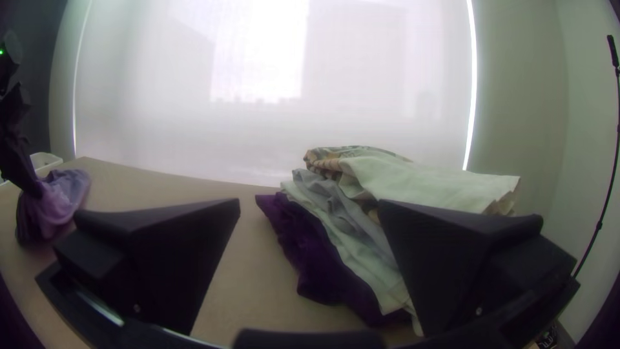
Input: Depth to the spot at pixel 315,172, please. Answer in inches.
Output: 12.8
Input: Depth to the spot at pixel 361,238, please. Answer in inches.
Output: 8.5
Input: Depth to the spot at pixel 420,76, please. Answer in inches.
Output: 24.8
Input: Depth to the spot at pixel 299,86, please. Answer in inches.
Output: 25.2
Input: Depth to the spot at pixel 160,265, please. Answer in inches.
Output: 1.9
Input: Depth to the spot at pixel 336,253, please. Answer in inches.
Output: 8.9
